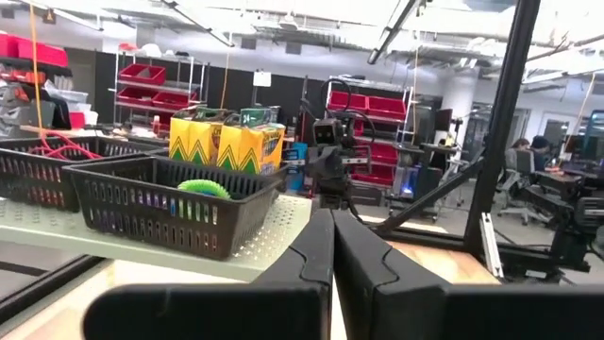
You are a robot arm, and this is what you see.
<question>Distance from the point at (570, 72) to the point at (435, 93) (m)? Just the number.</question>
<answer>1.669</answer>
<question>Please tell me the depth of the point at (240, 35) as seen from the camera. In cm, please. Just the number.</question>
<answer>461.6</answer>
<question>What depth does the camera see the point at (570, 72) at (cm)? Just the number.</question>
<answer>397.1</answer>
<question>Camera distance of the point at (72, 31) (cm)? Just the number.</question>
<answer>436.1</answer>
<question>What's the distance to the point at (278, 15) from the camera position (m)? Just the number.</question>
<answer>4.444</answer>
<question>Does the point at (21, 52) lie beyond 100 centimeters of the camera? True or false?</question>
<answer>true</answer>
